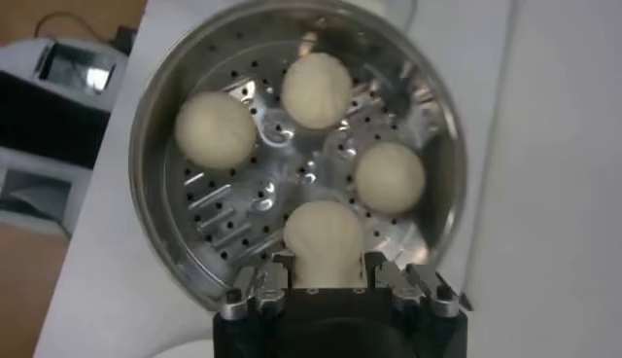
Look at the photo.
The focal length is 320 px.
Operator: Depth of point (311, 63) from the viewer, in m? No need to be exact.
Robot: 0.32 metres.
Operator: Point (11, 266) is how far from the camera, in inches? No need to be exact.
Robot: 41 inches.
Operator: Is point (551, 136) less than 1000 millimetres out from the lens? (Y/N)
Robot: Y.
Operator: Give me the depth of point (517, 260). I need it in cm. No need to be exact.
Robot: 49 centimetres.
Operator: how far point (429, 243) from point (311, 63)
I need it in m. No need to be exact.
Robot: 0.21 metres.
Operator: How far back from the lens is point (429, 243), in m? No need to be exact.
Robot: 0.32 metres.
